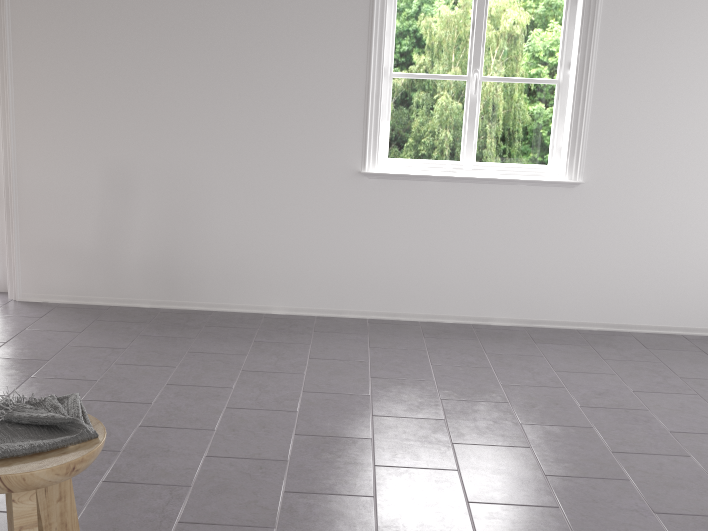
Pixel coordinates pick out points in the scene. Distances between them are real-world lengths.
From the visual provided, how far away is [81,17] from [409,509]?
3438 mm

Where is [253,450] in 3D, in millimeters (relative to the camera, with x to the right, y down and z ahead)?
(-369, 680, 3219)

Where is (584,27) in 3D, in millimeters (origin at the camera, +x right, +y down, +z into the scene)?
(1250, -1290, 4942)

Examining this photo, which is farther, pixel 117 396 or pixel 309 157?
pixel 309 157

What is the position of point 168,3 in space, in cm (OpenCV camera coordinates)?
(-102, -143, 490)

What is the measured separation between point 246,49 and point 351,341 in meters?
1.72

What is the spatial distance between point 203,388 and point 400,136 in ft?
6.91

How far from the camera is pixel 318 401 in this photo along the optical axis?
3774 millimetres

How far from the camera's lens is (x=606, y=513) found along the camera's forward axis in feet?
9.45

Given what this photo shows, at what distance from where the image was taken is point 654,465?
3.29 metres

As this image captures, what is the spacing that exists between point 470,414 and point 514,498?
787 millimetres

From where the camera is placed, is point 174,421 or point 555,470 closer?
point 555,470

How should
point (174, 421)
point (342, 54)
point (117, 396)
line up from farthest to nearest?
point (342, 54) > point (117, 396) > point (174, 421)

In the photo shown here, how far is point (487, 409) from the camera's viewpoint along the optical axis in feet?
12.4

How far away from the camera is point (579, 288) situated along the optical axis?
519 cm

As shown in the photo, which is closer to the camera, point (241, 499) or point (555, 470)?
point (241, 499)

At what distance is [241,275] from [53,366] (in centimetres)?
141

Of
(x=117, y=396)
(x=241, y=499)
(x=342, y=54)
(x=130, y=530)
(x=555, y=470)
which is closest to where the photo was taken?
(x=130, y=530)

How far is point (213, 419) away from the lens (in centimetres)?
350

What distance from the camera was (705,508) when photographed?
296 centimetres

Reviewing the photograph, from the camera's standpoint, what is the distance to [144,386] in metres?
3.84

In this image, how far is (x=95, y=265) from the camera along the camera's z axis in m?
5.18

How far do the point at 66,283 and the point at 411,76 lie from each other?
235 centimetres
